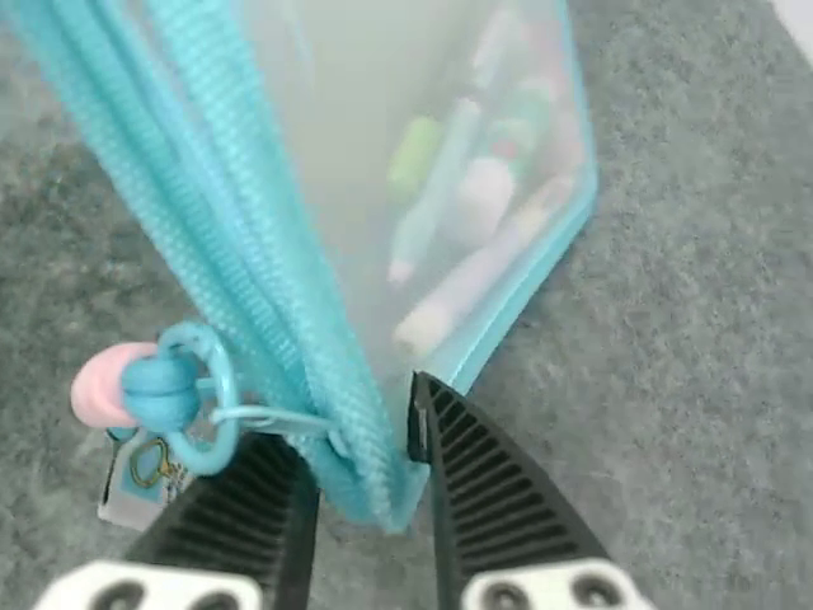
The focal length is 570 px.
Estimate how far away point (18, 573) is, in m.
0.166
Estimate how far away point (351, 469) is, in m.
0.108
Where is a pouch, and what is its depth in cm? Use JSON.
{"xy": [382, 153], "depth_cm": 16.9}
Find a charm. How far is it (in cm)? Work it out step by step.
Location: (126, 386)
Edges: (192, 322), (216, 472)
Size in pixels = √((216 - 192)² + (472 - 322)²) = 152 px
True size ≈ 2.3 cm
Distance from the camera = focal length · true size / size in pixels = 570 · 2.3 / 152 = 8.6 cm
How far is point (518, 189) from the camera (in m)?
0.211
